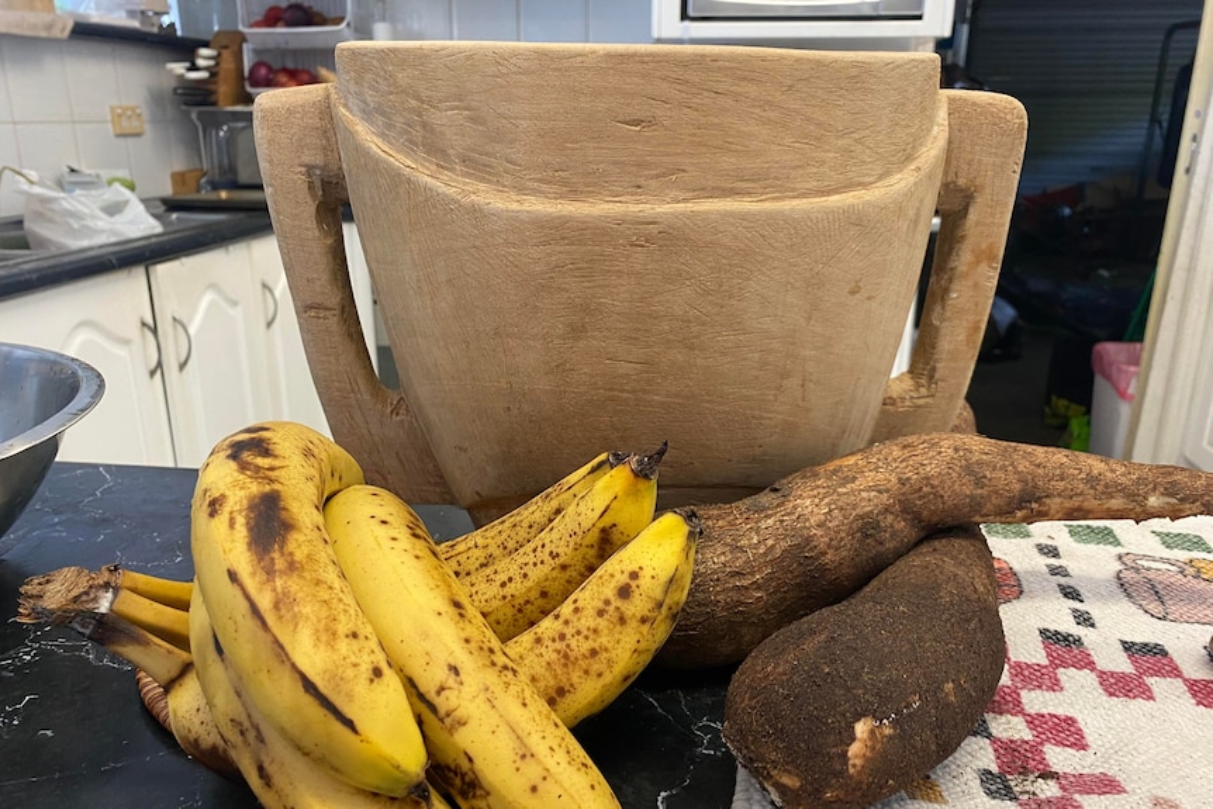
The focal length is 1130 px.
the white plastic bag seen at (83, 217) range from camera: 7 ft.
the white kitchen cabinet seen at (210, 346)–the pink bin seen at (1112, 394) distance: 7 ft.
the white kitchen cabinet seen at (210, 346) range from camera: 8 ft.
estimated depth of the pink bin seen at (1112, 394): 9 ft.
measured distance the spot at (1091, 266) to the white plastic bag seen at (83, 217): 8 ft.
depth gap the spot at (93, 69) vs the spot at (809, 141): 6 ft.
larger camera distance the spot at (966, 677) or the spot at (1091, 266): The spot at (1091, 266).
